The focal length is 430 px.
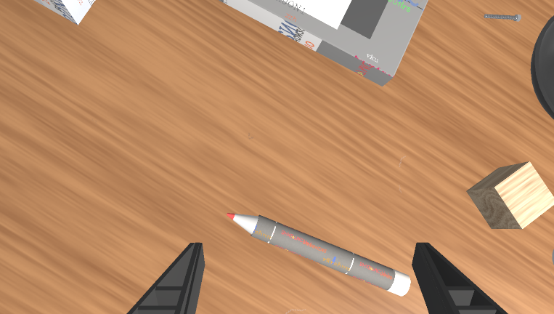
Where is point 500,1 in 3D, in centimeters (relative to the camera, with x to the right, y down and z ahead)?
(16.8, -11.7, 33.0)

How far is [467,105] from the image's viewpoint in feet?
1.024

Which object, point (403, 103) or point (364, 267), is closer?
point (364, 267)

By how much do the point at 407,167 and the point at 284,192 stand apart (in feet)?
0.288

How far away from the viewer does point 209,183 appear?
10.92 inches

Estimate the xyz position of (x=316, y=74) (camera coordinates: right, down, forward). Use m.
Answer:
(0.027, -0.057, 0.299)

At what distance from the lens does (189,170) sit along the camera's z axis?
0.909ft

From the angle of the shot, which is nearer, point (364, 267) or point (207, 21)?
point (364, 267)

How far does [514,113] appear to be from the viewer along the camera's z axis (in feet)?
1.038

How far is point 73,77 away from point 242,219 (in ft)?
0.459

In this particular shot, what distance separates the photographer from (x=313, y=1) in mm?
285

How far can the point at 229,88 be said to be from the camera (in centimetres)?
28.9

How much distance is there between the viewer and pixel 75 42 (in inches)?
11.00

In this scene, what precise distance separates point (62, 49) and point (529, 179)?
1.012 ft

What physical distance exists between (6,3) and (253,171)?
0.622 ft

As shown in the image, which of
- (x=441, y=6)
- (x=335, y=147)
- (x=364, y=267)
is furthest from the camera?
(x=441, y=6)

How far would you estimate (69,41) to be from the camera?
10.98 inches
